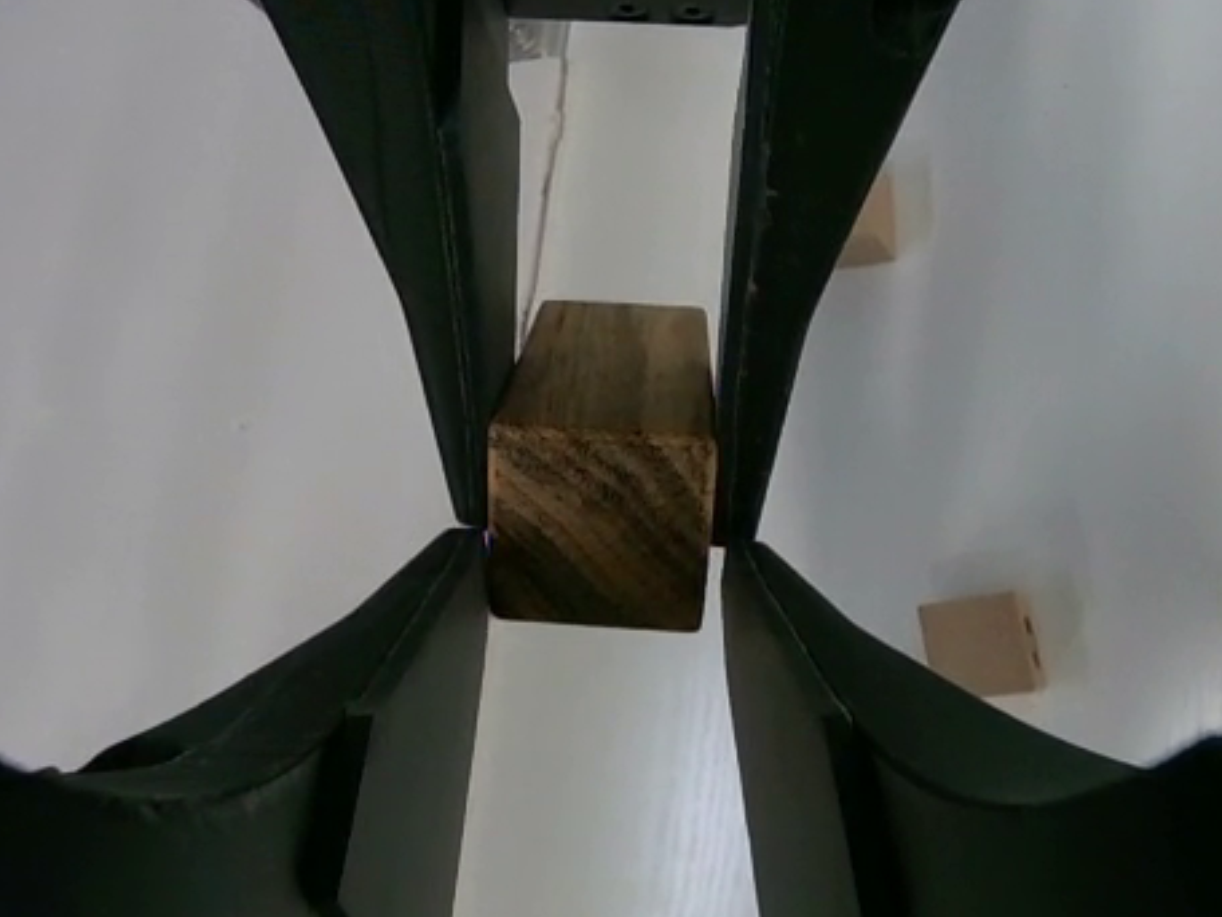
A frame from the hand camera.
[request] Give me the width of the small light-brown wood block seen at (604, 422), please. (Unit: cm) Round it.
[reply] 3 centimetres
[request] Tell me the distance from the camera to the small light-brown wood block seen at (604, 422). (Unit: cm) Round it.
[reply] 14 centimetres
